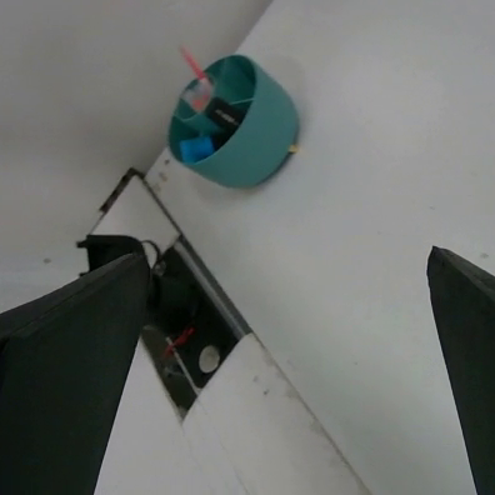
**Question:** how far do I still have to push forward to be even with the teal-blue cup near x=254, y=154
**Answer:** 314 millimetres

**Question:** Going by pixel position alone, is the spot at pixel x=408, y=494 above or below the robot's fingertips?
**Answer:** below

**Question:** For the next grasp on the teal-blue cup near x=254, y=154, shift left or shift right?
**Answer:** left

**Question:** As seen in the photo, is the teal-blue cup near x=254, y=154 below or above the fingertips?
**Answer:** above

